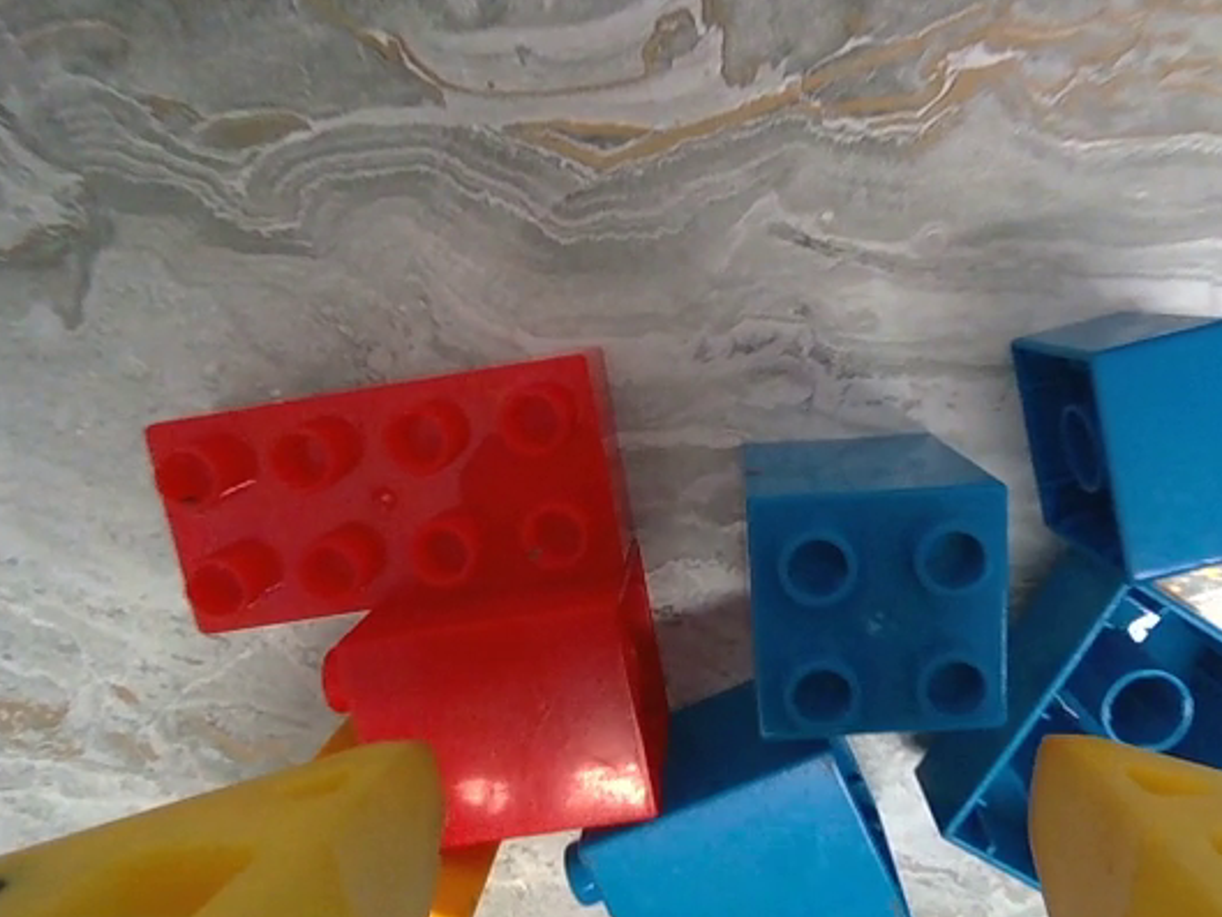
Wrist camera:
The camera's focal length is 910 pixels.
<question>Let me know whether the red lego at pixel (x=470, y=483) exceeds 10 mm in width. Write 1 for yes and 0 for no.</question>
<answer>1</answer>
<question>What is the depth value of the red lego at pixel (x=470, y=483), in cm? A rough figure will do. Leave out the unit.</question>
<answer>13</answer>
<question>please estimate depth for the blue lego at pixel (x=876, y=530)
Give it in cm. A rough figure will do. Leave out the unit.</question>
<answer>11</answer>
